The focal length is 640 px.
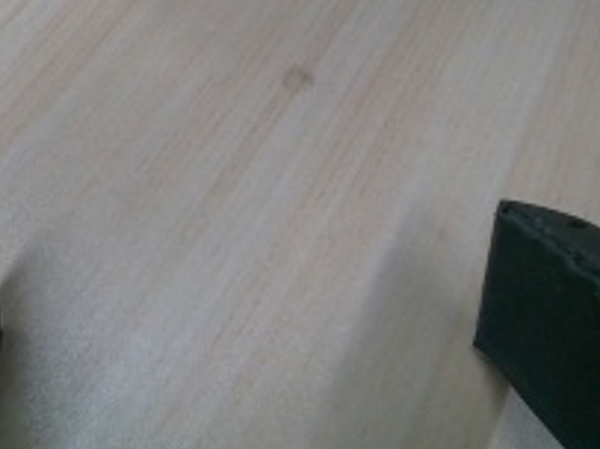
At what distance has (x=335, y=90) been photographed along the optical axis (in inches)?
5.09

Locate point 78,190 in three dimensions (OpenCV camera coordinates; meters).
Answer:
(-0.039, -0.006, 0.109)

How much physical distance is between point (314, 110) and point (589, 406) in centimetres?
7.1

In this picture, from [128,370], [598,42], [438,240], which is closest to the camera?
[128,370]

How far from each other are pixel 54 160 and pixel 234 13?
51mm

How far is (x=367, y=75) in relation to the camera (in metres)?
0.13

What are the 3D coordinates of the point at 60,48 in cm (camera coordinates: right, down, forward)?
(-4.8, -3.6, 12.3)

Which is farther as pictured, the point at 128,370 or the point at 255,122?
the point at 255,122

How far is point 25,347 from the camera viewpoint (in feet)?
0.31

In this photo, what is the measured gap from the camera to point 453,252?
11.7 cm

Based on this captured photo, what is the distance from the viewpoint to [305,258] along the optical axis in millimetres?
111

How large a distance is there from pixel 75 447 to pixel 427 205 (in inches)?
2.83

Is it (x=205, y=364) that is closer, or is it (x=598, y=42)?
(x=205, y=364)

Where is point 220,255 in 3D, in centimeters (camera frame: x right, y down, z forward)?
(-1.4, 0.5, 10.8)

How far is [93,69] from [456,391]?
8.7 centimetres

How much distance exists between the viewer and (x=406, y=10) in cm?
14.3

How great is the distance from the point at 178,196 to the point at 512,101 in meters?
0.07

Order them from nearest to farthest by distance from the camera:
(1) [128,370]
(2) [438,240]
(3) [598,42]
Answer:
(1) [128,370] < (2) [438,240] < (3) [598,42]

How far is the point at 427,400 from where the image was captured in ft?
0.34

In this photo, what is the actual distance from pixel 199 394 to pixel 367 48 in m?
0.08

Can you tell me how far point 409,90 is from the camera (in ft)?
0.43

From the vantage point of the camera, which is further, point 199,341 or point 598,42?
point 598,42

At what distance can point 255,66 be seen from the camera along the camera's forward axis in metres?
0.13
